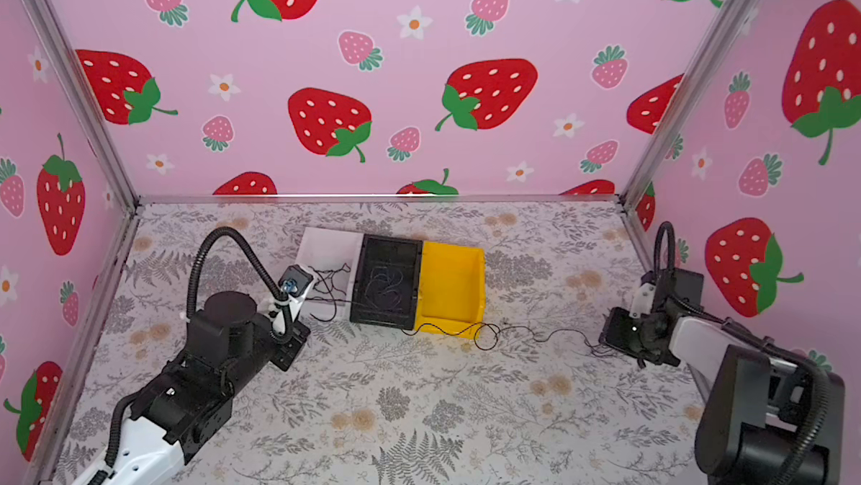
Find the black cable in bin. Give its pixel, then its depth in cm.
(379, 290), 106.3 cm
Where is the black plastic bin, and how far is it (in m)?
(388, 270), 1.067 m
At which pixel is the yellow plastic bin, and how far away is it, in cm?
(452, 302), 104.4 cm
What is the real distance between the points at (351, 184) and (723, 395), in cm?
87.5
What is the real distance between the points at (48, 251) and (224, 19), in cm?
52.9
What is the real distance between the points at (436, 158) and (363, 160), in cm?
16.6
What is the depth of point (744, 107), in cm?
91.7
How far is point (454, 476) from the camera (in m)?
0.846
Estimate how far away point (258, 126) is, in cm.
112.3
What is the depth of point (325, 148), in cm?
116.6
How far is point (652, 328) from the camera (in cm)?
72.8
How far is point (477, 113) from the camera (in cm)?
109.4
